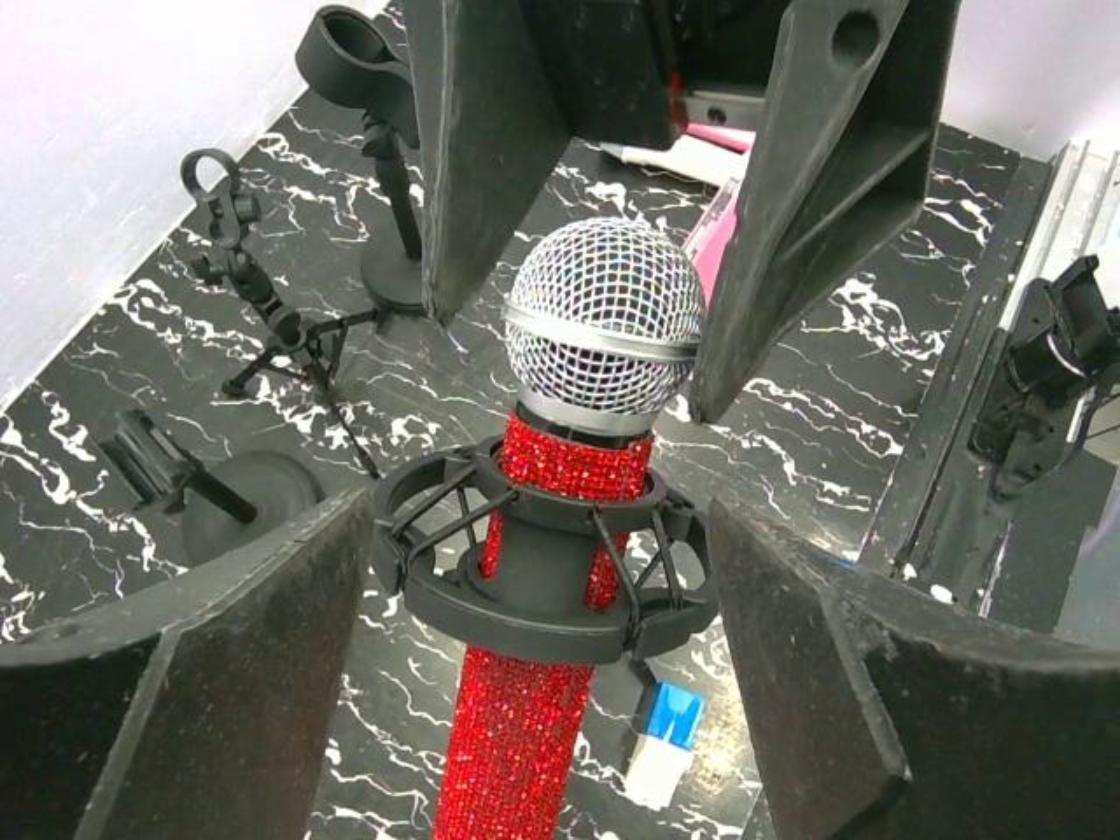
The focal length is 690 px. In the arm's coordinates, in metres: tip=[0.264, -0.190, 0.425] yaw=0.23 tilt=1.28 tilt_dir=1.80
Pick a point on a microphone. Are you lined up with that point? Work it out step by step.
Microphone: pixel (578, 459)
Where the gripper would land if it went straight down: (539, 541)
Gap right in the picture ≈ 0.009 m
Gap up in the picture ≈ 0.018 m
Picture right, in the arm's axes = (cos(yaw), sin(yaw)) = (cos(0.23), sin(0.23)) = (0.974, 0.228)
Picture up, in the arm's axes = (-sin(yaw), cos(yaw)) = (-0.228, 0.974)
Move = gap right × picture right + gap up × picture up = 0.009 × (0.974, 0.228) + 0.018 × (-0.228, 0.974) = (0.005, 0.020) m
Goal = tip + move = (0.264, -0.190) + (0.005, 0.020) = (0.269, -0.170) m
Distance to move = √(0.005² + 0.020²) = 0.021 m
Lined up (within 0.02 m)? 0.021 ≥ 0.02, so no
